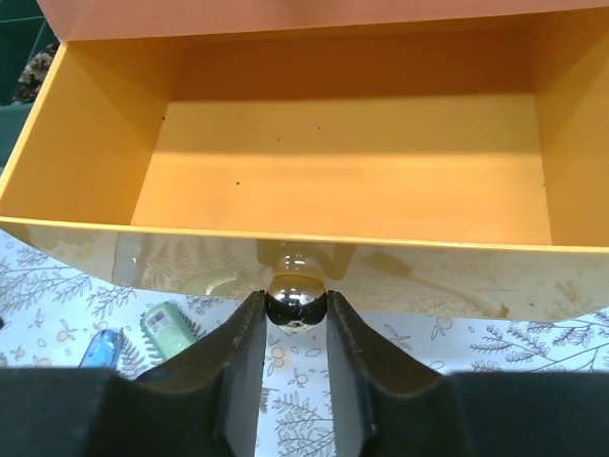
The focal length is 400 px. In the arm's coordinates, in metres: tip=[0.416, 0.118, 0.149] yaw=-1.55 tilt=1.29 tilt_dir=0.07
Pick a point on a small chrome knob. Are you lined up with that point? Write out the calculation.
Small chrome knob: at (296, 297)
Spot straight below the gripper: (296, 302)
Offset right in the image ≈ 0.002 m
Offset up in the image ≈ -0.002 m
Image right, in the arm's axes = (cos(yaw), sin(yaw)) = (cos(-1.55), sin(-1.55)) = (0.021, -1.000)
Image up, in the arm's axes = (-sin(yaw), cos(yaw)) = (1.000, 0.021)
Move = offset right × image right + offset up × image up = 0.002 × (0.021, -1.000) + (-0.002) × (1.000, 0.021) = (-0.002, -0.002) m
Goal = tip + move = (0.416, 0.118) + (-0.002, -0.002) = (0.414, 0.116) m
Length of the move = √((-0.002)² + (-0.002)²) = 0.003 m
Lined up (within 0.02 m)? 0.003 < 0.02, so yes
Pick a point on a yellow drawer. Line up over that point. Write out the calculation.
Yellow drawer: at (437, 163)
Spot straight below the gripper: (296, 302)
Offset right in the image ≈ 0.065 m
Offset up in the image ≈ 0.077 m
Image right, in the arm's axes = (cos(yaw), sin(yaw)) = (cos(-1.55), sin(-1.55)) = (0.021, -1.000)
Image up, in the arm's axes = (-sin(yaw), cos(yaw)) = (1.000, 0.021)
Move = offset right × image right + offset up × image up = 0.065 × (0.021, -1.000) + 0.077 × (1.000, 0.021) = (0.078, -0.063) m
Goal = tip + move = (0.416, 0.118) + (0.078, -0.063) = (0.494, 0.055) m
Length of the move = √(0.078² + (-0.063)²) = 0.100 m
Lined up before moving (within 0.02 m)? 0.100 ≥ 0.02, so no
